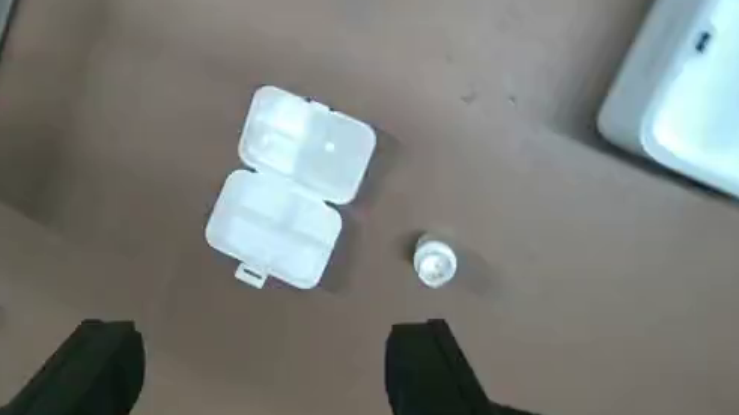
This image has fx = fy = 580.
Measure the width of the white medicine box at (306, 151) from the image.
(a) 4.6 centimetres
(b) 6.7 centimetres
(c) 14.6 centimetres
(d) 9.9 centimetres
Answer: d
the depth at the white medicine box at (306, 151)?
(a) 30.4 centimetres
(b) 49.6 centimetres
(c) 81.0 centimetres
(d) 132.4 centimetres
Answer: b
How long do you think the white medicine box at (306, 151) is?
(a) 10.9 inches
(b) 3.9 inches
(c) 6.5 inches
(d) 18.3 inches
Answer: c
